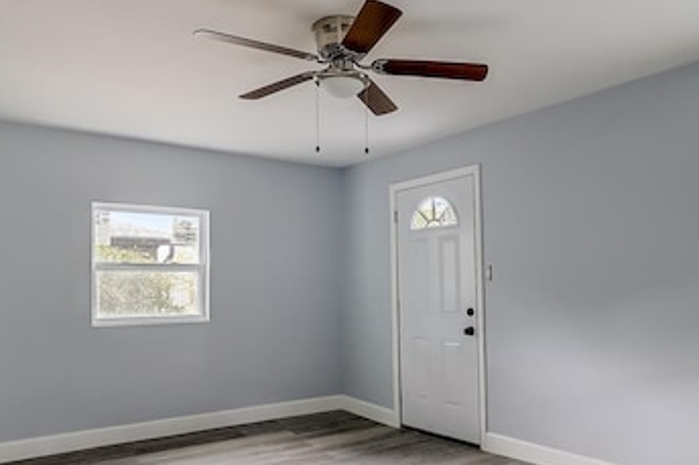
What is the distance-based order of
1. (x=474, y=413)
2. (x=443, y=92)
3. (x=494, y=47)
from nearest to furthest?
(x=494, y=47) → (x=443, y=92) → (x=474, y=413)

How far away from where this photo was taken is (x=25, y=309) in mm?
4541

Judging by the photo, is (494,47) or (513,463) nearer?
(494,47)

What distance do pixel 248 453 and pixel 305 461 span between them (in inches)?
20.2

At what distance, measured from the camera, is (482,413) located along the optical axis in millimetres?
4381

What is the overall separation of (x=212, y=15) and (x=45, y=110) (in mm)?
2123

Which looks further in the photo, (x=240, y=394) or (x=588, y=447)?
(x=240, y=394)

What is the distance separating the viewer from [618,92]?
12.1ft

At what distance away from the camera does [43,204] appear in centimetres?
469

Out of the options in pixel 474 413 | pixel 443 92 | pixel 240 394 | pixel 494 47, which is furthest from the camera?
pixel 240 394

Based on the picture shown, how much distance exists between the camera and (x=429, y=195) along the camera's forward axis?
5077mm

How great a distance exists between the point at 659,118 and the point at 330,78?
6.66 ft

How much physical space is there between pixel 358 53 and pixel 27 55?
190 centimetres

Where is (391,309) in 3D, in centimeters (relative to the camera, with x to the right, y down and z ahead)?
(41, 74, 540)

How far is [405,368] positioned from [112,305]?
8.45 feet

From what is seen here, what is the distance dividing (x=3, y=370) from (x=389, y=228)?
3.31 metres

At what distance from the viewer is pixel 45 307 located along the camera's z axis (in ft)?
15.1

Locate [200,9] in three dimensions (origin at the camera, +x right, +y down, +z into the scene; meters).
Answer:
(-0.66, -0.99, 2.77)

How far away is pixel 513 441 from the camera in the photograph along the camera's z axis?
412cm

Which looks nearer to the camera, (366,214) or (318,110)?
(318,110)

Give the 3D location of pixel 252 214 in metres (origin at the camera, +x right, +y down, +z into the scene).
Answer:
(-0.90, -0.15, 5.64)

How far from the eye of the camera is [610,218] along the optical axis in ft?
12.0

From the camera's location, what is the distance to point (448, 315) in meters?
4.82
